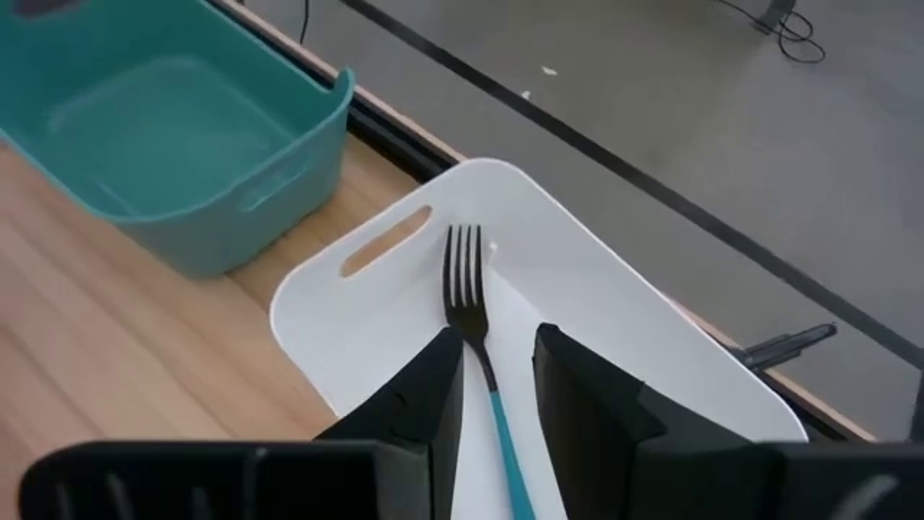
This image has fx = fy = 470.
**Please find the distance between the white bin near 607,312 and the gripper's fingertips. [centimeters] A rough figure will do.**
About 14 centimeters

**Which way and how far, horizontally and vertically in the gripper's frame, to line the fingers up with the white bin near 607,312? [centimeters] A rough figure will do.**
6 centimeters right, then 5 centimeters down

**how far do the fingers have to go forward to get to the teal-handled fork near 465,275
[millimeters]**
About 157 millimeters

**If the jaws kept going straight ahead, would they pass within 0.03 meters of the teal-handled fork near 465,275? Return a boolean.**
False

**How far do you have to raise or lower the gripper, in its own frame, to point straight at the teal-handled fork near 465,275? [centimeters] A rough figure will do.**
5 centimeters down

